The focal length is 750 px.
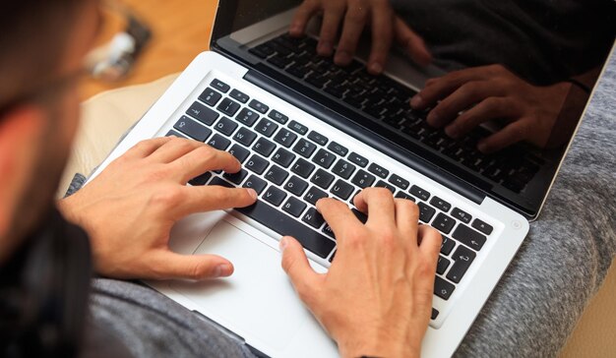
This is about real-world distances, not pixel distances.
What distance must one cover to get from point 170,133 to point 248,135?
0.08m

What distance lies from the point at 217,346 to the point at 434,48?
352mm

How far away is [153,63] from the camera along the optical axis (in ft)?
5.06

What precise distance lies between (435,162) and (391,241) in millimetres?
134

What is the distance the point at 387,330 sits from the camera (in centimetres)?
65

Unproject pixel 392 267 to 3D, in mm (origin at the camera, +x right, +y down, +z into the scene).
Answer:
(77, 80, 687)

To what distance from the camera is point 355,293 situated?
665mm

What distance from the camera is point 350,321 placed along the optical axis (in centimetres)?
65

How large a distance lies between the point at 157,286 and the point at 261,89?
259 mm

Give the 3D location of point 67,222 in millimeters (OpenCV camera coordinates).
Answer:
(-138, 25, 431)

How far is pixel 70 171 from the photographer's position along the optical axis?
89 centimetres

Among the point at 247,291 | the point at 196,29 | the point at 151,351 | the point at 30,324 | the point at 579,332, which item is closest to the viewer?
the point at 30,324

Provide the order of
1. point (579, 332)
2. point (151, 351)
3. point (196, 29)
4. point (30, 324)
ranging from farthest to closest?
point (196, 29), point (579, 332), point (151, 351), point (30, 324)

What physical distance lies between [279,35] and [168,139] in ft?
0.55

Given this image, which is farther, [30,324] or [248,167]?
[248,167]

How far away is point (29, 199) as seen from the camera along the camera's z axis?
1.22 ft

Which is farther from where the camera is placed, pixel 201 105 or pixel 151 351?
pixel 201 105

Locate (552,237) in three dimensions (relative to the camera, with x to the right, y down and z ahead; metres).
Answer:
(0.25, 0.06, 0.78)

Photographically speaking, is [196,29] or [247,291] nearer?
[247,291]

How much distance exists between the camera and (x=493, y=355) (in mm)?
703

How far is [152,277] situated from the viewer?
0.69 m

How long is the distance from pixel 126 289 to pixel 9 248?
0.93ft

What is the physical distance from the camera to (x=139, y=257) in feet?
2.23
